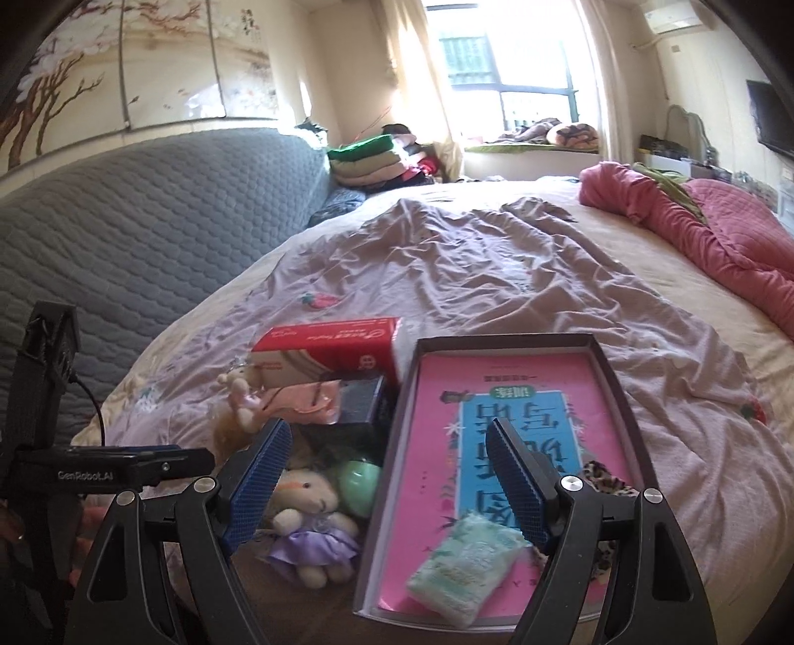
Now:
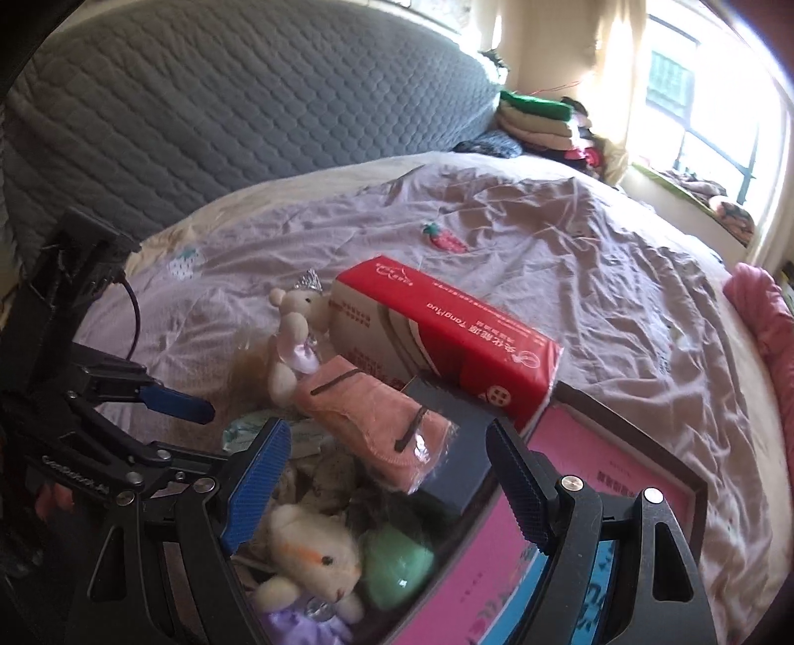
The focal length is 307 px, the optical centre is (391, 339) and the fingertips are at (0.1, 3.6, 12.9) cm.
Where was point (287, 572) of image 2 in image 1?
[285, 504]
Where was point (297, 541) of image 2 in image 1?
[285, 481]
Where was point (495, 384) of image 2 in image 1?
[361, 356]
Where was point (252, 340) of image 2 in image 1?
[219, 410]
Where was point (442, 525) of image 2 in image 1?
[372, 444]
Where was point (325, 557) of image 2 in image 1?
[304, 483]
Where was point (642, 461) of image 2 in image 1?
[523, 353]
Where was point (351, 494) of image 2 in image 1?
[314, 461]
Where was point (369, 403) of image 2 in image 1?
[293, 395]
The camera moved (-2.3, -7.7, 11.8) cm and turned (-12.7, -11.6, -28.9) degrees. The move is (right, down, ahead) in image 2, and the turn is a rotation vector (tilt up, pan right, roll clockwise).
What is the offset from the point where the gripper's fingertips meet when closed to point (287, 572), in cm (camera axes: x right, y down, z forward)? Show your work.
Same point in image 1: (285, 504)
Lens distortion: too large to triangulate
Depth by eye: about 11.0 cm
Right of the camera: about -5.0 cm
Down from the camera: about 11.2 cm
From the fingertips = (right, down, depth) - fingertips = (-5.0, 11.2, 11.0) - (0.1, 3.6, 12.9) = (-5.1, 7.6, -1.9) cm
Would the fingertips close on that exact spot? no
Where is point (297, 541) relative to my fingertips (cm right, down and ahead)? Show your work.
Same point in image 1: (285, 481)
Lens distortion: too large to triangulate
Depth by eye: about 12.0 cm
Right of the camera: about -4.5 cm
Down from the camera: about 9.7 cm
From the fingertips = (right, down, depth) - fingertips = (-4.5, 9.7, 12.0) - (0.1, 3.6, 12.9) = (-4.6, 6.1, -0.9) cm
Would the fingertips close on that exact spot? no
